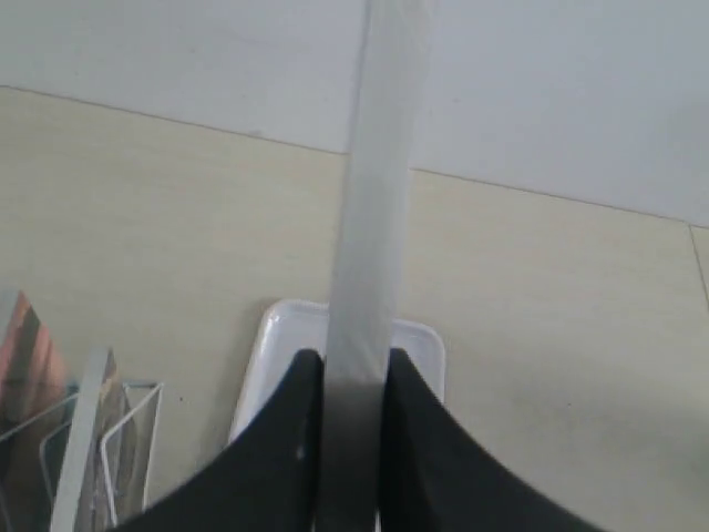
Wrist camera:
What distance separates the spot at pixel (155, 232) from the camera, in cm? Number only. 62.4
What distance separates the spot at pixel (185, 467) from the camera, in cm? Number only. 49.2
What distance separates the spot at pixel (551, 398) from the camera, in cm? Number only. 57.9
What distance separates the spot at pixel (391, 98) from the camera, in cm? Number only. 8.7
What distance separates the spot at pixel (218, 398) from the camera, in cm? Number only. 53.0
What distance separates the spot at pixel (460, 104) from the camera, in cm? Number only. 63.0
